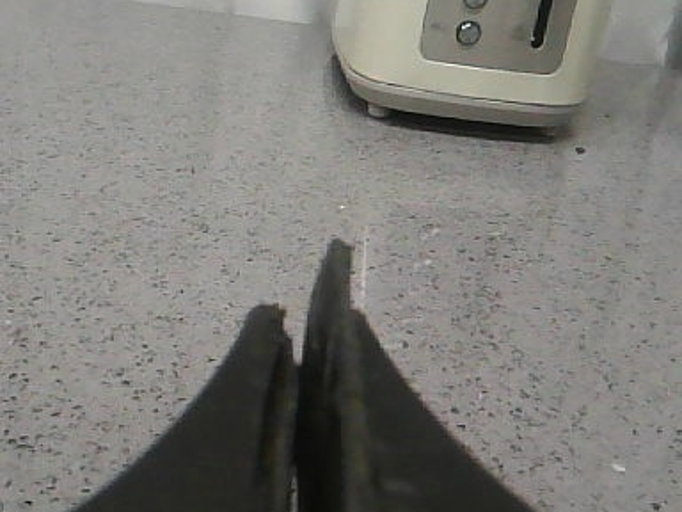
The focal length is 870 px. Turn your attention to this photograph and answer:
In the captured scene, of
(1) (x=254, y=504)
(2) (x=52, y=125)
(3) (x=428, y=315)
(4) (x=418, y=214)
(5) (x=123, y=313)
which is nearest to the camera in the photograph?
(1) (x=254, y=504)

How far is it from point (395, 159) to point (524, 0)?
0.115 meters

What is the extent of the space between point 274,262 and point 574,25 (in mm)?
252

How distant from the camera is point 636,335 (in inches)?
13.07

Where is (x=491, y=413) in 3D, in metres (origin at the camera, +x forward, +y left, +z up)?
(0.275, -0.046, -0.048)

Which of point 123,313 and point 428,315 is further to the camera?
point 428,315

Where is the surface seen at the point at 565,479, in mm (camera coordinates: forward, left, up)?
(253, -62, -61)

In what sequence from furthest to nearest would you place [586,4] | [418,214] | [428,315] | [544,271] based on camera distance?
[586,4] → [418,214] → [544,271] → [428,315]

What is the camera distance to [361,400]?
90 millimetres

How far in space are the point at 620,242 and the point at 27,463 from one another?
11.09 inches

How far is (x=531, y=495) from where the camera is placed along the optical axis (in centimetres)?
24.5

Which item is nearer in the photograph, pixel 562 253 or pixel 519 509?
pixel 519 509

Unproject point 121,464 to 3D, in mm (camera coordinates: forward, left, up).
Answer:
(231, 57, -54)

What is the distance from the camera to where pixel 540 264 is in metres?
0.374

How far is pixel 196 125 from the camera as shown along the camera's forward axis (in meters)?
0.473

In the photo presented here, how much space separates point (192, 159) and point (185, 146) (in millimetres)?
17

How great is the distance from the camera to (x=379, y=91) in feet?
1.652

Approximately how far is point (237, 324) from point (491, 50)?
0.263 m

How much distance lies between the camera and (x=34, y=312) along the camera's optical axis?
287 millimetres

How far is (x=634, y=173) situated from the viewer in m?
0.500

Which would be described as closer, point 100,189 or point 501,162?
point 100,189

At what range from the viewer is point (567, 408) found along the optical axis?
0.931ft

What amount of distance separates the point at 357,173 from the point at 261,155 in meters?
0.051
